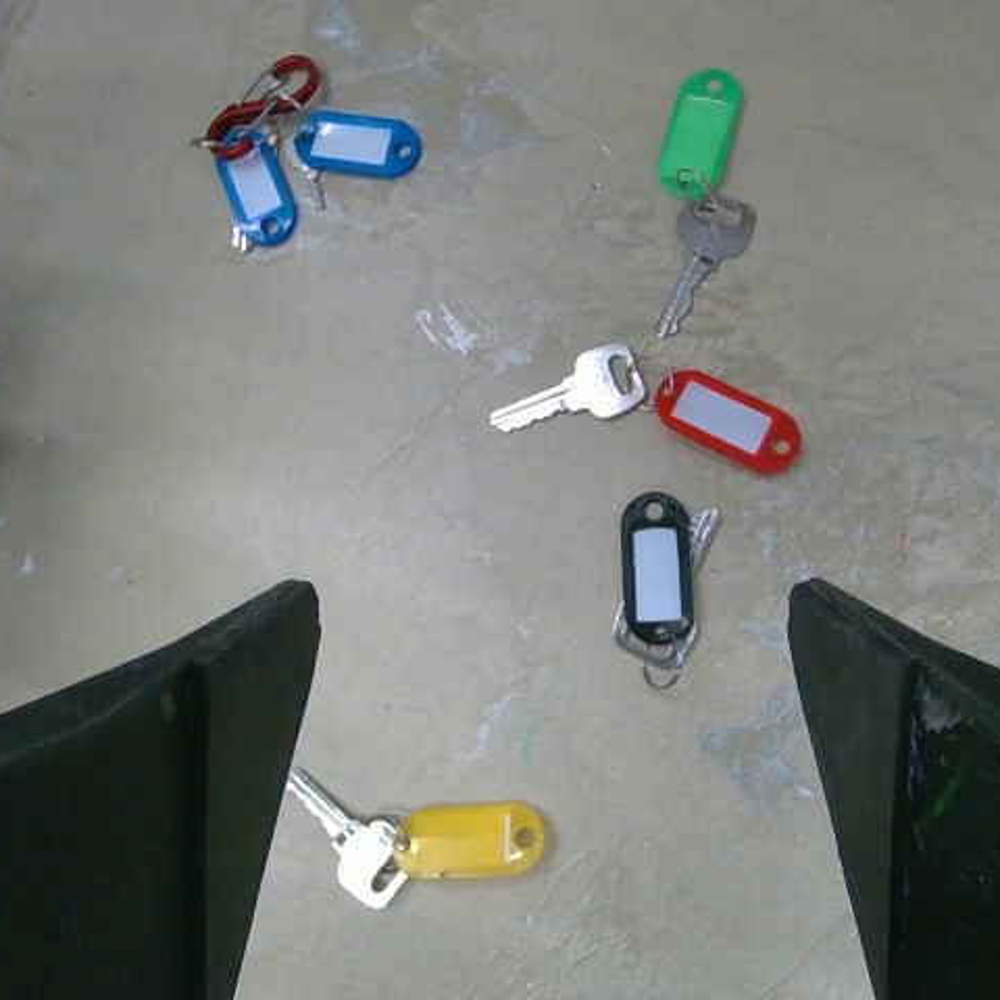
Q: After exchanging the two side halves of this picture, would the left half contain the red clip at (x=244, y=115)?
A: No.
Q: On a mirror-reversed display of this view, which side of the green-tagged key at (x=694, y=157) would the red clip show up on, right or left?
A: Right.
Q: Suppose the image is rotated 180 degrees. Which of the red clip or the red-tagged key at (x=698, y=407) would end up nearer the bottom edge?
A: The red clip.
